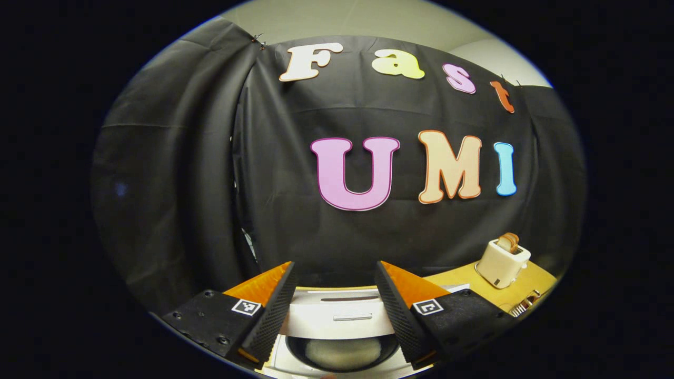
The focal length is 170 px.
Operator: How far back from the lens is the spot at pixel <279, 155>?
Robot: The spot at pixel <279, 155> is at a depth of 57.6 cm.
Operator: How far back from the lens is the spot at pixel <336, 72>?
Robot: The spot at pixel <336, 72> is at a depth of 52.6 cm.
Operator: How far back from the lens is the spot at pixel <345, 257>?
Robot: The spot at pixel <345, 257> is at a depth of 60.7 cm.
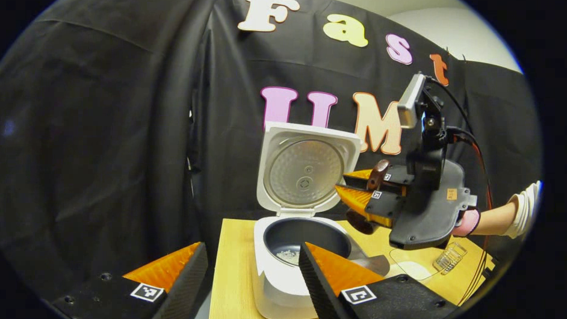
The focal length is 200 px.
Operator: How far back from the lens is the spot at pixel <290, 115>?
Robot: The spot at pixel <290, 115> is at a depth of 79.6 cm.
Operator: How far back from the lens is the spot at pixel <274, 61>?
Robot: The spot at pixel <274, 61> is at a depth of 72.8 cm.
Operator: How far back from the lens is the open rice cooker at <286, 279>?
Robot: The open rice cooker at <286, 279> is at a depth of 23.2 cm.
